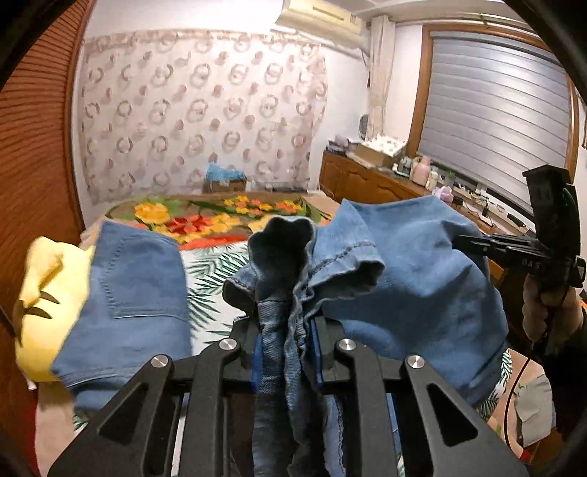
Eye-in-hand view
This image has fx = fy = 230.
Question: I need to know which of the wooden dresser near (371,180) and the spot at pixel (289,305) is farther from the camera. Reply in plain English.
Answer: Checking the wooden dresser near (371,180) against the spot at pixel (289,305), the farther from the camera turns out to be the wooden dresser near (371,180).

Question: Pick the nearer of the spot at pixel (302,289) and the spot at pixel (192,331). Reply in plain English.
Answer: For the spot at pixel (302,289) versus the spot at pixel (192,331), closer to the camera is the spot at pixel (302,289).

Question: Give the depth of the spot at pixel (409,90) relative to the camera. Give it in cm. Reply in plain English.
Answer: The range from the camera to the spot at pixel (409,90) is 139.4 centimetres.

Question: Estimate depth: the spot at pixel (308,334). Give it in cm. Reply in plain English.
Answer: The camera sees the spot at pixel (308,334) at a depth of 9.0 centimetres.

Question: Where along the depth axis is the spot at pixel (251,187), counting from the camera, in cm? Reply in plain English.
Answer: From the lens, the spot at pixel (251,187) is about 193.1 centimetres away.

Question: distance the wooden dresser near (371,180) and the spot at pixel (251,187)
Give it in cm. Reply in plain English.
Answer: Measured point to point, the wooden dresser near (371,180) and the spot at pixel (251,187) are 100.7 centimetres apart.

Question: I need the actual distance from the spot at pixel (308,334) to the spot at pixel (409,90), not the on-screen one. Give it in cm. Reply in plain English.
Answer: The direct distance between the spot at pixel (308,334) and the spot at pixel (409,90) works out to 215.2 centimetres.

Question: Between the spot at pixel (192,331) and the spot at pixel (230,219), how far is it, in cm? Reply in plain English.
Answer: The direct distance between the spot at pixel (230,219) and the spot at pixel (192,331) works out to 85.7 centimetres.

